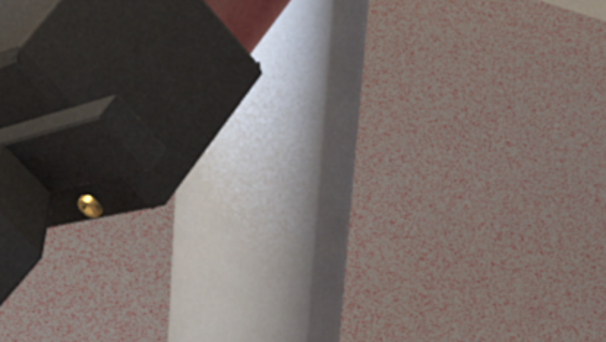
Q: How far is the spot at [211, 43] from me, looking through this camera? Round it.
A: 33 cm
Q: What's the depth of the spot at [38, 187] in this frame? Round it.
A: 32 cm
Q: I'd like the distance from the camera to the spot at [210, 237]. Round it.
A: 58 cm
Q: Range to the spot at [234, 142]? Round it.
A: 57 cm
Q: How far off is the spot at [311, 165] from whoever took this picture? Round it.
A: 57 cm
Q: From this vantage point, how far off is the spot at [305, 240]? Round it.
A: 58 cm
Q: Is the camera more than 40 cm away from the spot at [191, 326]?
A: yes
